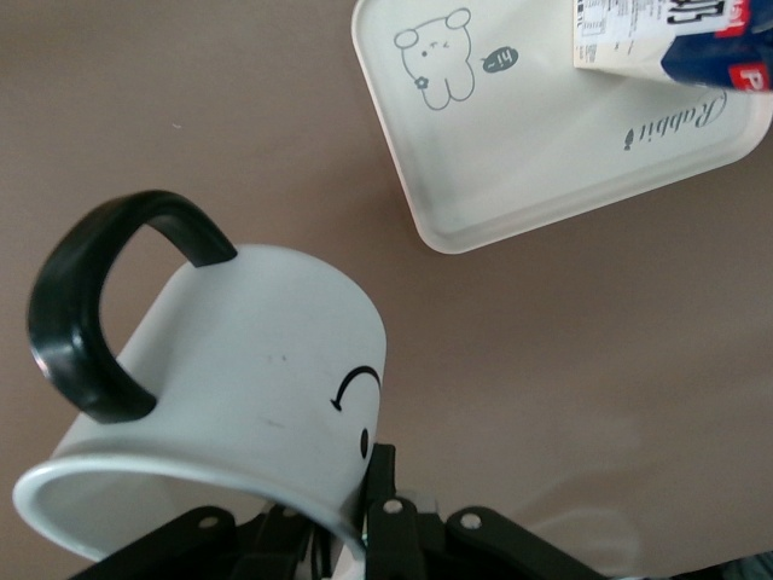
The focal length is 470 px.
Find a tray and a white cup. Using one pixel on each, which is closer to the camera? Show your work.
Tray: at (513, 141), depth ≈ 38.9 cm
White cup: at (256, 353), depth ≈ 12.3 cm
Compare the depths: 12.3 < 38.9
Closer: white cup
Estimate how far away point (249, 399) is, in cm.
11.4
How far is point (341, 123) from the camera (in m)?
0.38
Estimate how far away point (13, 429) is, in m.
0.50
